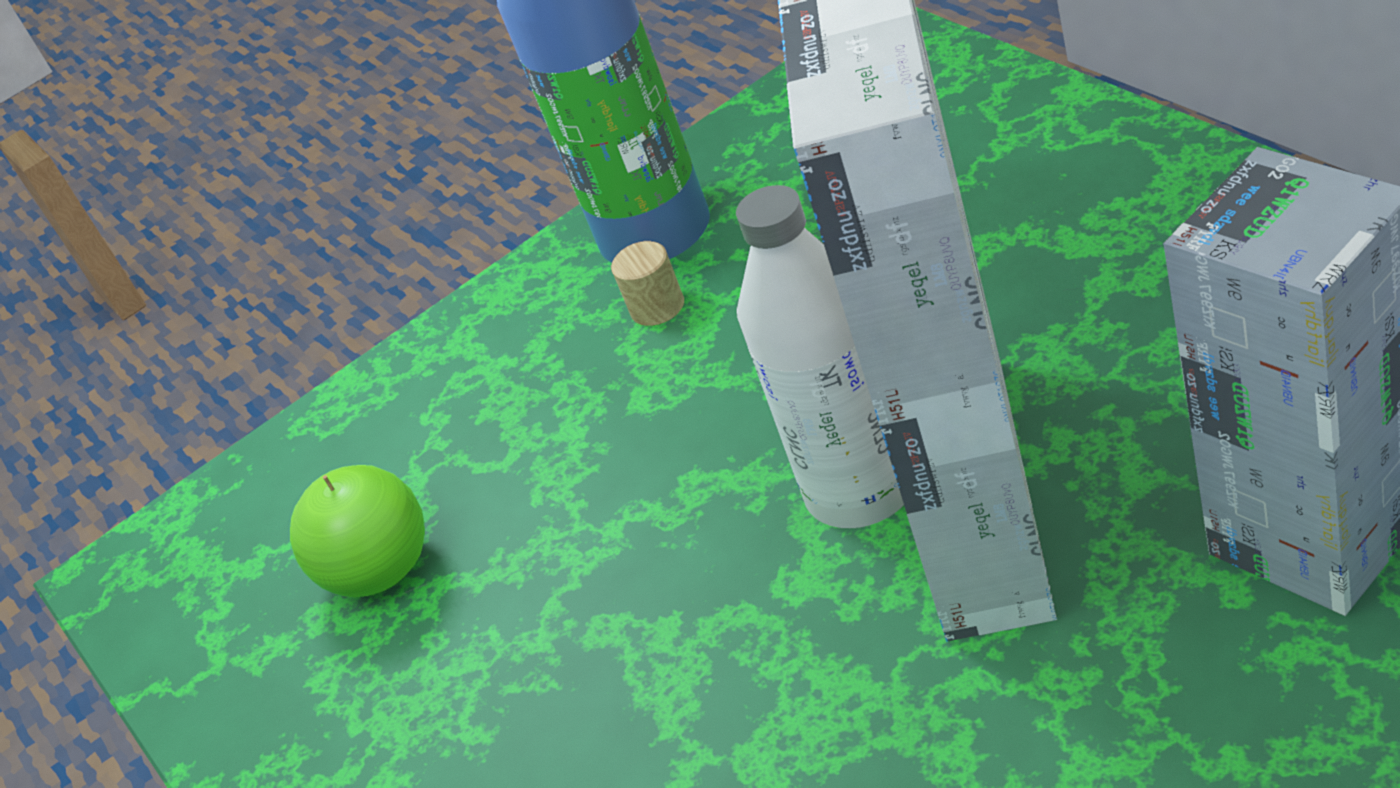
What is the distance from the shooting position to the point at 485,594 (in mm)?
973

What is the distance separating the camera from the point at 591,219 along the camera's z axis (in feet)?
3.724

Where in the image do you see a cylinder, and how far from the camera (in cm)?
(648,283), 107.4 cm

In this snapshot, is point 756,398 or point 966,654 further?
point 756,398

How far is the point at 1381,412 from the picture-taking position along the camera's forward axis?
2.488 ft

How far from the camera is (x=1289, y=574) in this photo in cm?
81.7

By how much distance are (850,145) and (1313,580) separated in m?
0.314

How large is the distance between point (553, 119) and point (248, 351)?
1784 mm

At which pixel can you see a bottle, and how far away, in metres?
(811, 366), 0.855 metres

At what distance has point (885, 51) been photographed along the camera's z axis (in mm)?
695

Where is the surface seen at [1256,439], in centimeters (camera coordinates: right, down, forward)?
(23.7, 1.9, 76.9)

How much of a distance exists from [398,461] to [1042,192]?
16.45 inches

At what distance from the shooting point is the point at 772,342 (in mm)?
849

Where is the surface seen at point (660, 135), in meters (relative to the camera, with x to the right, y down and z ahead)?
(-0.024, -0.157, 1.093)

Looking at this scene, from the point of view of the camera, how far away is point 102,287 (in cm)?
286.7

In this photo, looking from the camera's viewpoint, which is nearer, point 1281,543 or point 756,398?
point 1281,543

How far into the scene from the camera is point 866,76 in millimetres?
686

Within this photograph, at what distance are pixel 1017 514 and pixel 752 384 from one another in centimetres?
26.3
